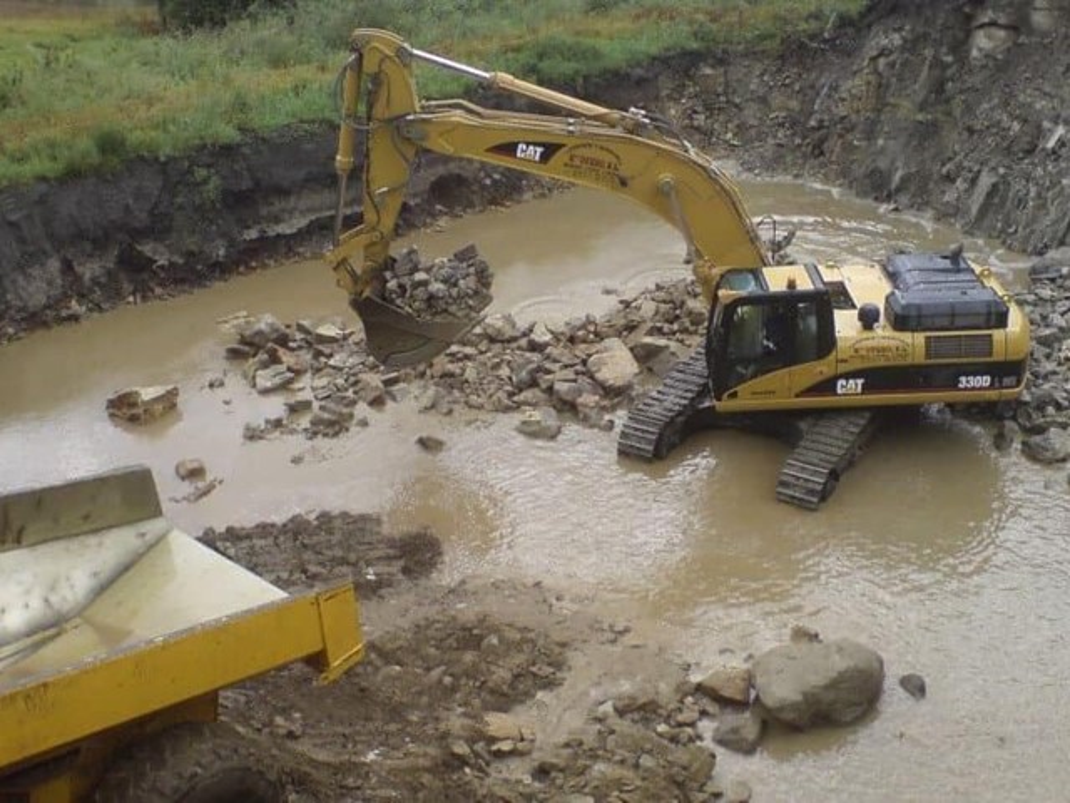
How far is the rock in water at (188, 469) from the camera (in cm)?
1224.2
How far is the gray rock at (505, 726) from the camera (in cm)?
825.0
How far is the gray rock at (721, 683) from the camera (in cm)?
879.7
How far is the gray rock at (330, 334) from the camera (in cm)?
1478.1
